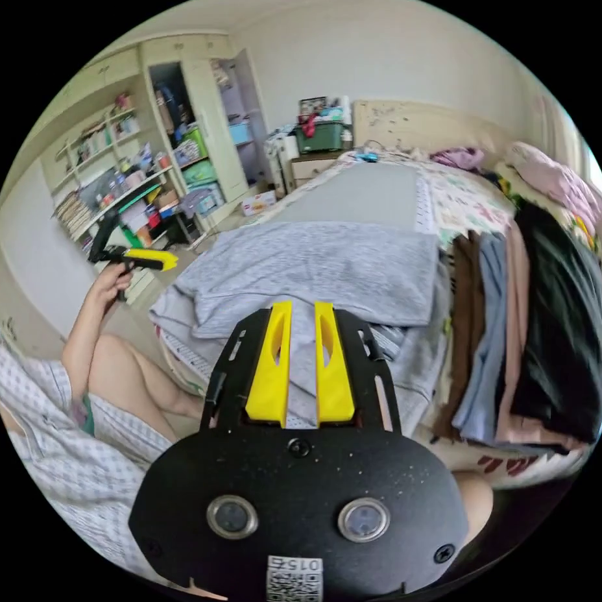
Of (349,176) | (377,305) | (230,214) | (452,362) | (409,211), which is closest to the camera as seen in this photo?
(452,362)

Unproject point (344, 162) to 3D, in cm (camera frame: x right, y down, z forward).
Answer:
(34.9, -111.7, 122.3)

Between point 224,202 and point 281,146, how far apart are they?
1.082m

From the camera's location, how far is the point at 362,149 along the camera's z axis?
51.13 inches

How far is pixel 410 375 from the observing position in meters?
0.191

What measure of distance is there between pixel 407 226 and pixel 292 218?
33.3 cm

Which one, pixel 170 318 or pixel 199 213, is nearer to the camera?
pixel 170 318

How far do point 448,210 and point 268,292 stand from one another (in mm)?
678

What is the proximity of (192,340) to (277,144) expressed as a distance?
2.157m

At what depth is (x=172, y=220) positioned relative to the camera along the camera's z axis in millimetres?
1674

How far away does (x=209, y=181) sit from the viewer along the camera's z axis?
72.94 inches

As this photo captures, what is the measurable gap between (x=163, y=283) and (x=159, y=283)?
7.8cm

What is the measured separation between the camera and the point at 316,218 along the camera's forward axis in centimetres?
51.1

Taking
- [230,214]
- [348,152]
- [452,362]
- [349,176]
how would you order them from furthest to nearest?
[230,214] → [348,152] → [349,176] → [452,362]

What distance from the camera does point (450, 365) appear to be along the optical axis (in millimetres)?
182

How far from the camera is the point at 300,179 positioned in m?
1.735

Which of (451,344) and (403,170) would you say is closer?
(451,344)

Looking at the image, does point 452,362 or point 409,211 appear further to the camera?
point 409,211

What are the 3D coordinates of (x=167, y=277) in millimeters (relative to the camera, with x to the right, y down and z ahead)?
(-1370, -256, 1598)

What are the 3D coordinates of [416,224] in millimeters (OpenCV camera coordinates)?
(320, -216, 428)

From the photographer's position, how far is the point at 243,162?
224.8 centimetres

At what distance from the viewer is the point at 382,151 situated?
4.012 feet

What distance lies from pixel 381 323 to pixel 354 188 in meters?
0.688
